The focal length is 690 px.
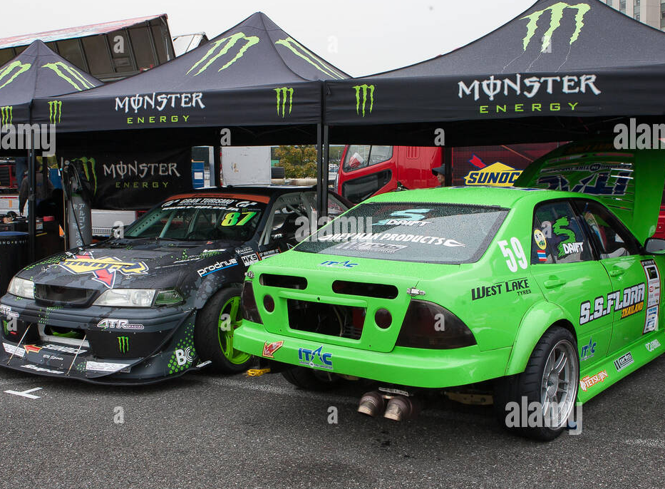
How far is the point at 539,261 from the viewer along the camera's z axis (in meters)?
3.97

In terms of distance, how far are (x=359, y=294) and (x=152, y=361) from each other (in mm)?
1856

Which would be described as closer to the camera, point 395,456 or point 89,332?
point 395,456

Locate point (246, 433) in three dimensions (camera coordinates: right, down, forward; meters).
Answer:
(-0.50, 1.10, 4.02)

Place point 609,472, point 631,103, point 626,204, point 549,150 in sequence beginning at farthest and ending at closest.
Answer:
point 549,150 → point 626,204 → point 631,103 → point 609,472

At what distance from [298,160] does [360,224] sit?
4041 cm

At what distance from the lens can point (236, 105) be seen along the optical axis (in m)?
6.03

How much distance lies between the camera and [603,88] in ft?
16.5

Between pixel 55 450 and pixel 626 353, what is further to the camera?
pixel 626 353

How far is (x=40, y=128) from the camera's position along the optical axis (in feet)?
22.8

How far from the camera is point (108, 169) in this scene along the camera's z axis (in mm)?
9177

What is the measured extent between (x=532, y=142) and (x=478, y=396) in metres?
4.84

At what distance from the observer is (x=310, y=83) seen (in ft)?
18.9

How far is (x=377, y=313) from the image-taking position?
3.50m

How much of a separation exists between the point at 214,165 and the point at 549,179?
249 inches

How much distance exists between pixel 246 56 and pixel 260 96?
0.99m

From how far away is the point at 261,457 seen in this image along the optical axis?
143 inches

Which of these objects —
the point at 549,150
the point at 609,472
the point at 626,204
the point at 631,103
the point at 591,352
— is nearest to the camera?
the point at 609,472

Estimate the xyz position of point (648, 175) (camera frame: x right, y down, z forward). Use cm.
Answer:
(278, -61, 611)

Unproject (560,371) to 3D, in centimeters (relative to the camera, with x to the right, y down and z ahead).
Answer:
(130, 72, 392)

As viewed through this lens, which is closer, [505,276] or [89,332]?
[505,276]

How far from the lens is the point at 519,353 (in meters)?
3.52

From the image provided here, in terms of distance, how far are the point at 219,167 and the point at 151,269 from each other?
5509 mm
